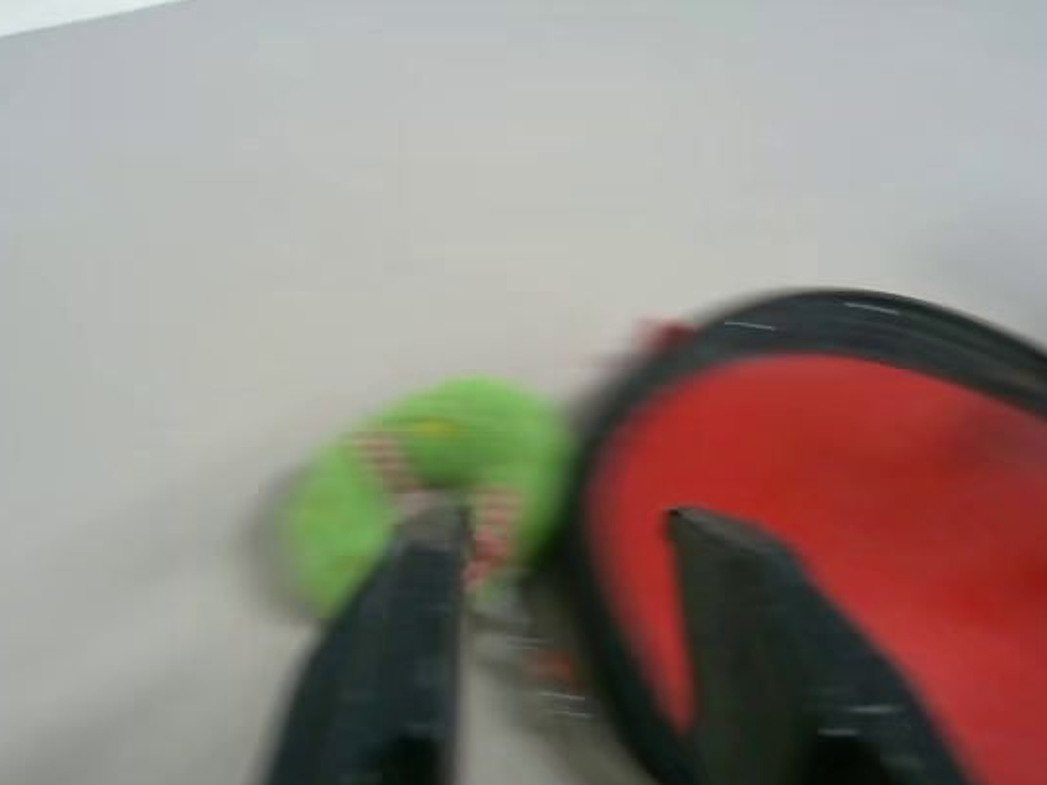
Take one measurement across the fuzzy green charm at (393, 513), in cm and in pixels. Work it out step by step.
Real size ≈ 8.7 cm
Opposite edges: (283, 558), (572, 442)
Apparent size = √((572 - 283)² + (558 - 442)²) = 311 px
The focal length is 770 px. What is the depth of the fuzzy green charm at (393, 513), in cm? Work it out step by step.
Distance = focal length × real size / apparent size = 770 × 8.7 / 311 = 21.5 cm
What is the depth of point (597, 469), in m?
0.215
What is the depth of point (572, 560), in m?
0.202
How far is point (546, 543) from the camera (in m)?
0.198
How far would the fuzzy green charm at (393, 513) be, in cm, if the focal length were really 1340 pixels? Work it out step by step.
Distance = focal length × real size / apparent size = 1340 × 8.7 / 311 = 37.5 cm
